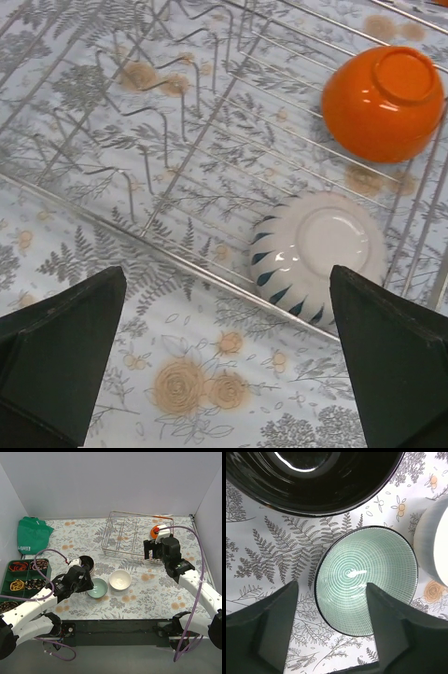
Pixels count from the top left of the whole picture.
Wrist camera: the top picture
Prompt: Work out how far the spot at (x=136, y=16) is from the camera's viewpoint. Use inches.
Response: Maybe 16.7 in.

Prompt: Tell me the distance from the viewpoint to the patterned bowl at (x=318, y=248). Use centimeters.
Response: The depth is 26.4 cm.

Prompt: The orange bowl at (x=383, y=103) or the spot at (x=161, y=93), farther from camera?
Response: I think the spot at (x=161, y=93).

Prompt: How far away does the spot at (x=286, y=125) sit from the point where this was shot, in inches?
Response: Depth: 15.2 in.

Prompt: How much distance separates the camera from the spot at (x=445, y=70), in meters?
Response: 0.415 m or so.

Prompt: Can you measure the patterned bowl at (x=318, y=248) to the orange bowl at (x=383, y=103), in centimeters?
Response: That's roughly 14.6 cm.

